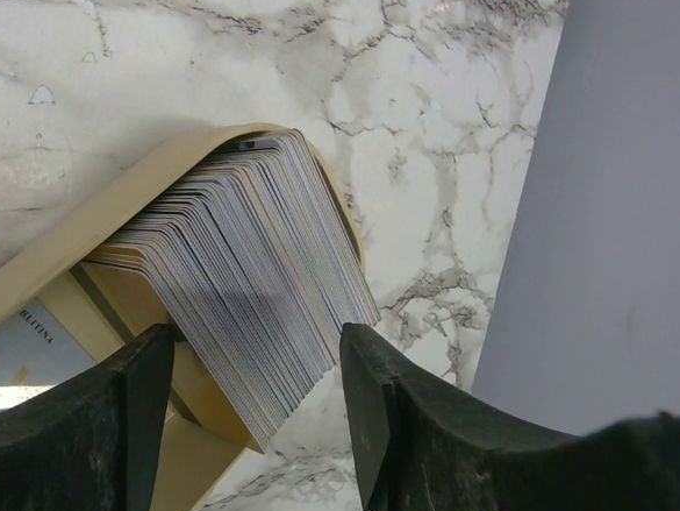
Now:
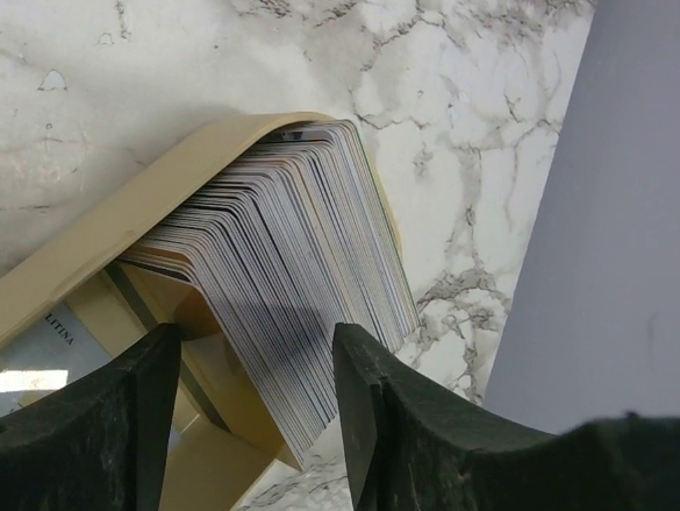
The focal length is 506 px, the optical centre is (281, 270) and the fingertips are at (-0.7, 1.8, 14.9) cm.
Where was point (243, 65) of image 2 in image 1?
[218, 79]
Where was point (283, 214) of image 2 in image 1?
[235, 217]
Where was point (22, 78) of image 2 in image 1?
[14, 94]
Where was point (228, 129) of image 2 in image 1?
[189, 140]
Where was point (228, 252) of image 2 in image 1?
[184, 252]
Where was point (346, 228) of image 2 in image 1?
[300, 230]
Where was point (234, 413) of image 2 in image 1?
[202, 407]
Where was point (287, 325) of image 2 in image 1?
[246, 321]
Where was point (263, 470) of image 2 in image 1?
[233, 460]
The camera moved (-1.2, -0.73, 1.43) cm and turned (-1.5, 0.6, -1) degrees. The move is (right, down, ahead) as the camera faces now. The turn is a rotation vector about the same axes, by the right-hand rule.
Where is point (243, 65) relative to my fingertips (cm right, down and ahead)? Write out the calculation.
In image 1: (218, 79)
Lens distortion: small
Without the rotation = (218, 79) rotated by (1.5, -0.6, 1) degrees = (215, 62)
Disparity in x = 215 - 243 = -28 px
Pixels from centre = 215 - 281 = -66 px
Depth = (focal length * move right - pixels from centre * move ahead) / disparity = (506 * (-1.2) - (-66) * 1.43) / (-28) = (-607.2 - (-94.38)) / (-28) = -512.82 / (-28) = 18.3 cm
Right of the camera = (x - centre x) * depth / focal length = (243 - 281) * 18.3 / 506 = -1.4 cm
Down from the camera = (y - centre y) * depth / focal length = (65 - 270) * 18.3 / 506 = -7.4 cm
From the fingertips = (right, down, depth) - fingertips = (-1.4, -7.4, 18.3) - (-0.7, 1.8, 14.9) = (-0.7, -9.2, 3.4) cm
Between the fingers? no
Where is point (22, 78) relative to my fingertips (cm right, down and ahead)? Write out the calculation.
In image 1: (14, 94)
Lens distortion: small, but there's too little parallax to triangulate reliably
Estimated depth ≈ 14.2 cm
Right of the camera = (x - centre x) * depth / focal length = (22 - 281) * 14.2 / 506 = -7.3 cm
Down from the camera = (y - centre y) * depth / focal length = (78 - 270) * 14.2 / 506 = -5.4 cm
From the fingertips = (right, down, depth) - fingertips = (-7.3, -5.4, 14.2) - (-0.7, 1.8, 14.9) = (-6.6, -7.2, -0.7) cm
Between the fingers? no
